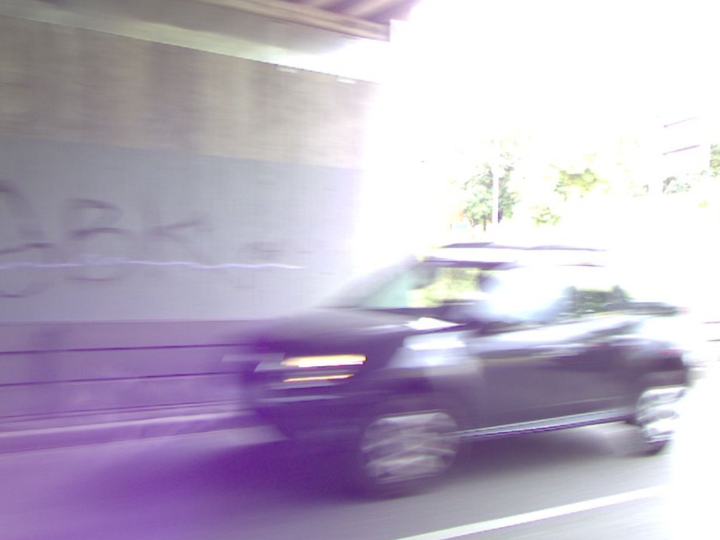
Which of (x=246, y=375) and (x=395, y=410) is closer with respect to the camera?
(x=395, y=410)

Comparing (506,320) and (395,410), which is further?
(506,320)

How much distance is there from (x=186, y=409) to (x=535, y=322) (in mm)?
3162

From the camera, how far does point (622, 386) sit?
667cm

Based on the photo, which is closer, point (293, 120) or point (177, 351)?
point (177, 351)

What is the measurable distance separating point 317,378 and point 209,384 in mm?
1954

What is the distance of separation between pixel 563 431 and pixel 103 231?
546 cm

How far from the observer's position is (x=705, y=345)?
23.3ft

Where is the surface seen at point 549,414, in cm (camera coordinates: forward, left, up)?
(610, -141, -104)

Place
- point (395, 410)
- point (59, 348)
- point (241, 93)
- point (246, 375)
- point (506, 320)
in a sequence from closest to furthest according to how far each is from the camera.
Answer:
point (395, 410) < point (506, 320) < point (59, 348) < point (246, 375) < point (241, 93)

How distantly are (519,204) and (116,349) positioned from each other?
71752 millimetres

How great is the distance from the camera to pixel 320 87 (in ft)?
35.8

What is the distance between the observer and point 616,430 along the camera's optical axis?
24.1 feet

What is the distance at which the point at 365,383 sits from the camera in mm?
5631

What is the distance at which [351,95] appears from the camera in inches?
443

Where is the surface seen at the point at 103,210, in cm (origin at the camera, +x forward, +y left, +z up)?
(918, 298, 67)

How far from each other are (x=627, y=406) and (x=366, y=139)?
5.90 m

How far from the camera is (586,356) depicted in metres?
6.40

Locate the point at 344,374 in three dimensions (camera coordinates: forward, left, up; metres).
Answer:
(5.62, 0.11, -0.70)

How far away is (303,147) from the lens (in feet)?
35.3

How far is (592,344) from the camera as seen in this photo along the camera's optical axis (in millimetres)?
6176

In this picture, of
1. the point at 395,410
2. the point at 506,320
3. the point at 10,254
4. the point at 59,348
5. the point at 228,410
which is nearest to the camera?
the point at 395,410

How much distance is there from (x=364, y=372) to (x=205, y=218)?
499 cm
